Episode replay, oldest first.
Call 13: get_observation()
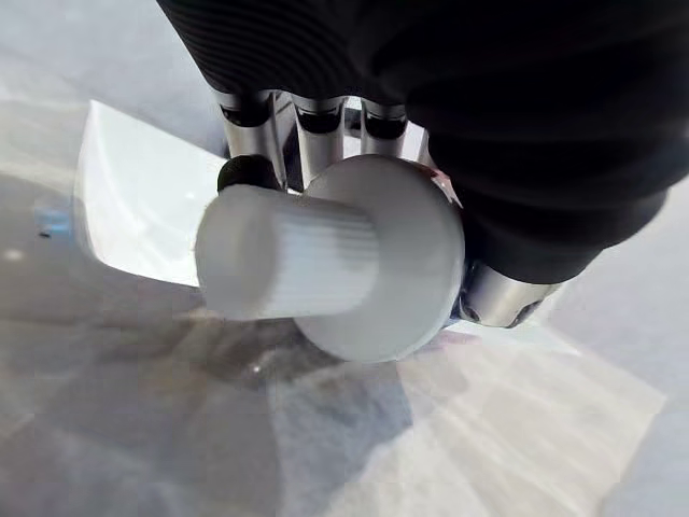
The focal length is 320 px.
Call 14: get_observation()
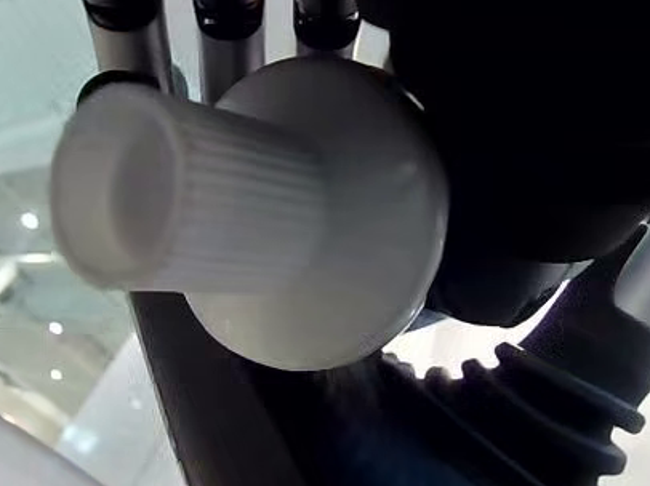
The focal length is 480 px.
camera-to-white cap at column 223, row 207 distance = 5.3cm.
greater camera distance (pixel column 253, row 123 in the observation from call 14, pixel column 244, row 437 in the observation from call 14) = Pixel column 244, row 437 in the observation from call 14.
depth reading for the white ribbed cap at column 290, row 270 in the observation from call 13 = 6.0cm.
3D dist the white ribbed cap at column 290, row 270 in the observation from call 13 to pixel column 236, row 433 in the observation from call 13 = 7.8cm.
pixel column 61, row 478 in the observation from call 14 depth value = 62.5cm.
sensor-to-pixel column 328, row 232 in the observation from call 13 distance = 6.8cm.
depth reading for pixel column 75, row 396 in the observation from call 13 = 8.8cm.
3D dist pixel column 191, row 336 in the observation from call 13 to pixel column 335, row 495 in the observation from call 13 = 8.7cm.
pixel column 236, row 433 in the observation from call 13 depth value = 10.8cm.
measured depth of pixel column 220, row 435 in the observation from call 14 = 9.1cm.
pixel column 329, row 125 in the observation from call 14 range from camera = 6.7cm.
